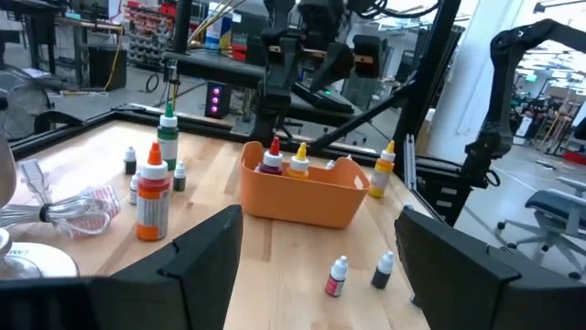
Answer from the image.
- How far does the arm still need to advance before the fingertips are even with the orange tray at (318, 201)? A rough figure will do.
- Roughly 32 cm.
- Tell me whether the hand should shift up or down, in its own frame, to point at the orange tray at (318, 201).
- Down.
